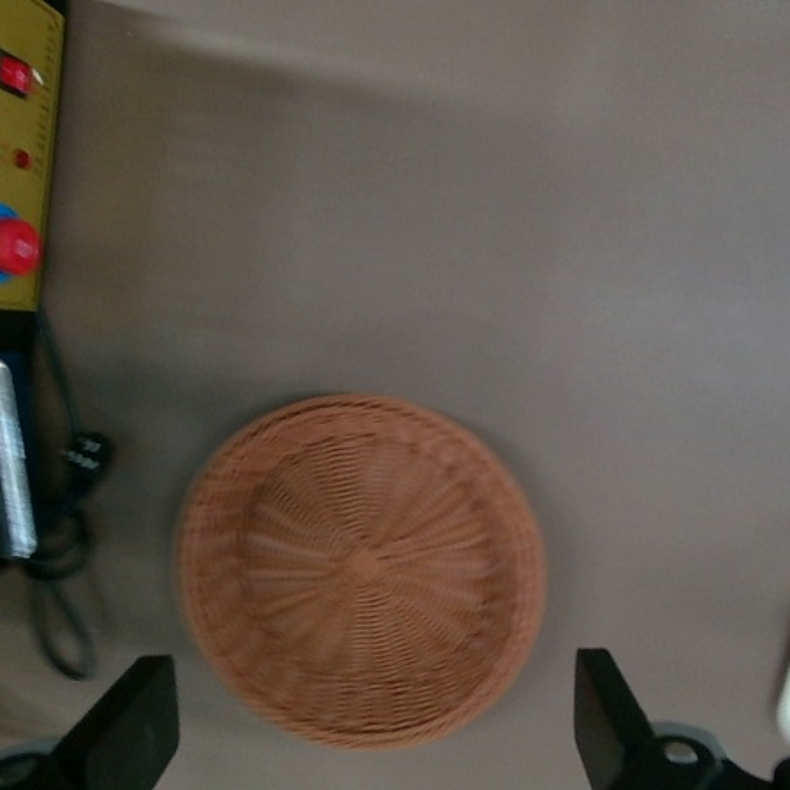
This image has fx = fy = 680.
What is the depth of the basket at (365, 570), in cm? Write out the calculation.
Actual size ~ 29.0 cm
Edge pixels: (180, 570), (544, 570)
Size in pixels = 544 - 180 = 364 px
Distance from the camera = focal length * actual size / size in pixels = 680 * 29.0 / 364 = 54.2 cm
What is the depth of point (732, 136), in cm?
52.3
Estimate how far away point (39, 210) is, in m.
0.54
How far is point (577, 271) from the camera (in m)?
0.55
